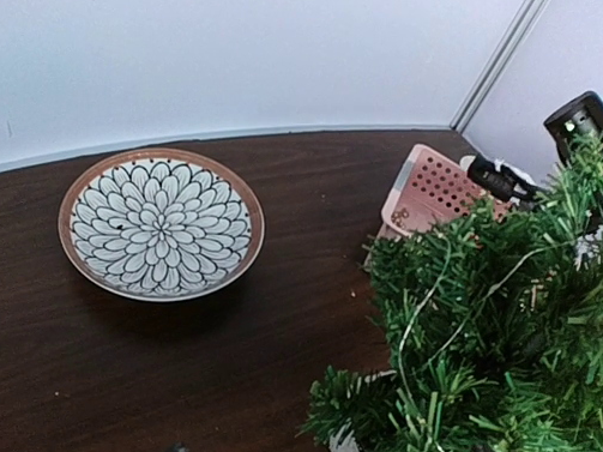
the spot at pixel (573, 392) distance to camera: 12.5cm
extra camera distance the spot at pixel (167, 163) compared to the spot at pixel (452, 383): 30.9cm
the spot at pixel (169, 273) camera range: 36.8cm
depth of the spot at pixel (481, 182): 38.6cm
depth reading for the spot at pixel (11, 109): 38.9cm
the spot at pixel (28, 30) distance to camera: 34.1cm
real distance the spot at pixel (452, 383) to the spot at pixel (481, 182): 29.7cm
